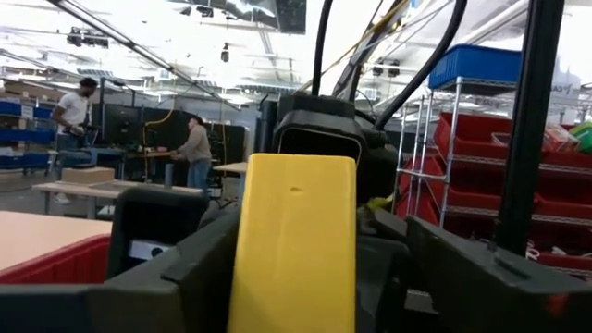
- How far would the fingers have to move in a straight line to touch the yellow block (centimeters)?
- About 3cm.
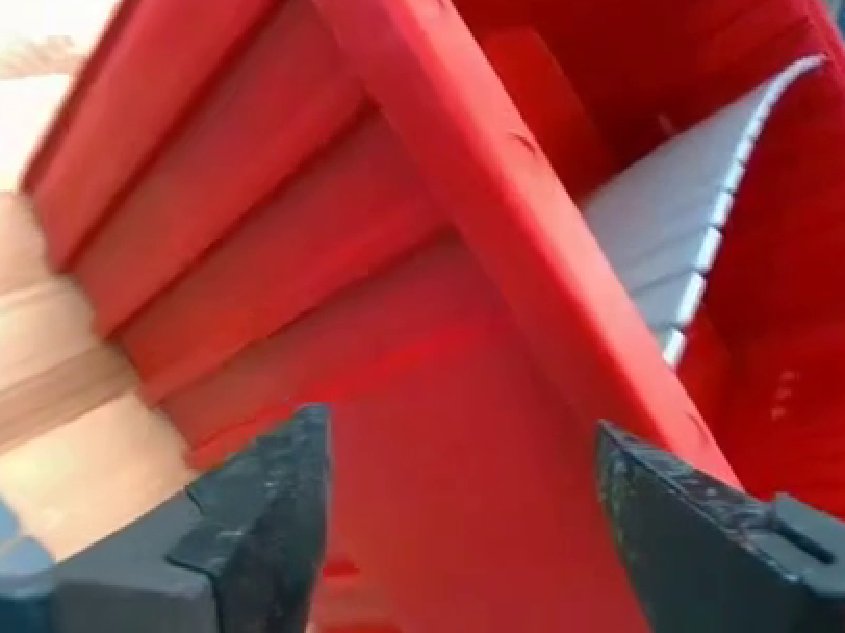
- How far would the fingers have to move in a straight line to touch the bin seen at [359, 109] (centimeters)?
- About 7cm.
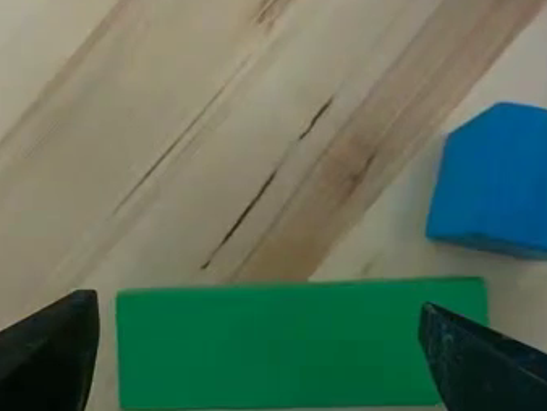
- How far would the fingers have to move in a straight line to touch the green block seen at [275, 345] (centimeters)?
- About 2cm.
